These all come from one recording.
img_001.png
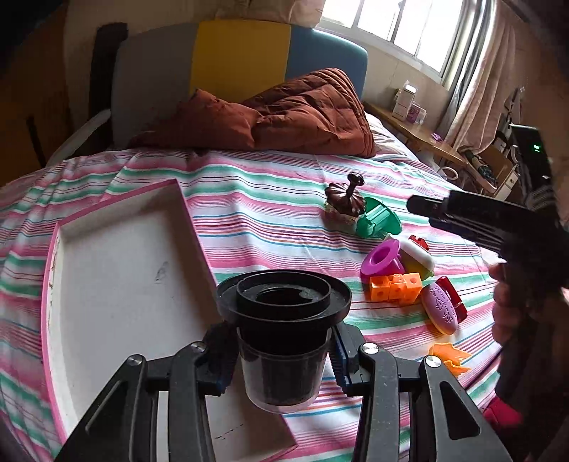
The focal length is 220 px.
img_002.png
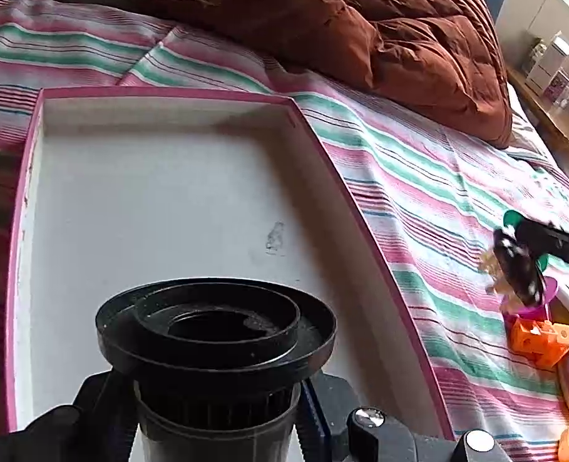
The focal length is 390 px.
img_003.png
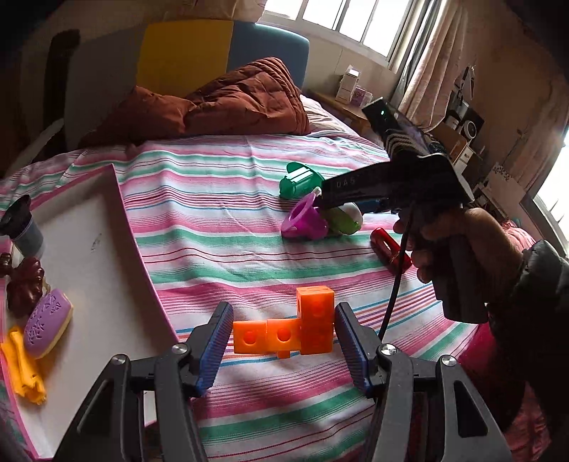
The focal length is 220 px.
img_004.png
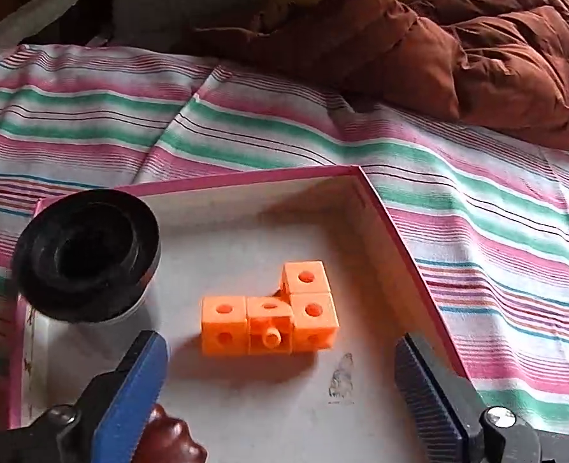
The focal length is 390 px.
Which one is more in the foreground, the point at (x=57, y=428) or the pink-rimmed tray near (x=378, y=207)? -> The point at (x=57, y=428)
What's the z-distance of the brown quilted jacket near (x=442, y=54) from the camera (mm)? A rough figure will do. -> 308 mm
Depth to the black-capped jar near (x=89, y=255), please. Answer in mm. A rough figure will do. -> 130 mm
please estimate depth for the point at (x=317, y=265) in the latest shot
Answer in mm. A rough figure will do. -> 189 mm
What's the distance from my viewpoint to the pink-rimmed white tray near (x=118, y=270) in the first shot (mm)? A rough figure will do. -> 180 mm
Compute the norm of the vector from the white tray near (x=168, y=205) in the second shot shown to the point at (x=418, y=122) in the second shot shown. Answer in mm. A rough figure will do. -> 345 mm
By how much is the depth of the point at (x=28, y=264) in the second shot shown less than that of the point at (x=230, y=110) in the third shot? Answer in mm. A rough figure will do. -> 195 mm
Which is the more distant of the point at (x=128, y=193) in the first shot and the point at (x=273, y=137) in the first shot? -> The point at (x=273, y=137) in the first shot
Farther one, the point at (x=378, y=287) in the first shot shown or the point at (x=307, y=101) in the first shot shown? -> The point at (x=307, y=101) in the first shot shown
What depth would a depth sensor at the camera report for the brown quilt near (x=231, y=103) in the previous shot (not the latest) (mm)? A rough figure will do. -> 357 mm
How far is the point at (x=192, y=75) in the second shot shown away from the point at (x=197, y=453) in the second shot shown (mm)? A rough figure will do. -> 314 mm
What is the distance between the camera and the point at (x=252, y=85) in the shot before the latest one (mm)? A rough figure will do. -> 435 mm
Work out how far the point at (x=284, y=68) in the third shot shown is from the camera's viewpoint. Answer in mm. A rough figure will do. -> 495 mm
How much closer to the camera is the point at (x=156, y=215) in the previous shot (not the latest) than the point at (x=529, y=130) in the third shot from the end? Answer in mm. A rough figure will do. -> 422 mm
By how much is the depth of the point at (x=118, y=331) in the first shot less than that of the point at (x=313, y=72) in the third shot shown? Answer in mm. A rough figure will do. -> 848 mm
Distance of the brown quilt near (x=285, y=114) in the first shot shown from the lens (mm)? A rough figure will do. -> 367 mm
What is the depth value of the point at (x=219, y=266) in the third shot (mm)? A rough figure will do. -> 200 mm
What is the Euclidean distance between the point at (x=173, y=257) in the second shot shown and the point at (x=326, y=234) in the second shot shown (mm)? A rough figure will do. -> 100 mm
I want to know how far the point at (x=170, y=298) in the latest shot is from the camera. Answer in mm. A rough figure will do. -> 189 mm
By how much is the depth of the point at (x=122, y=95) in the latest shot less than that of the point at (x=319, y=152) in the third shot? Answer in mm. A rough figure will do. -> 138 mm
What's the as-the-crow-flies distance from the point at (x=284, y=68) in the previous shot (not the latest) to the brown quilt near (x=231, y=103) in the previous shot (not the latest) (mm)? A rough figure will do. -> 310 mm
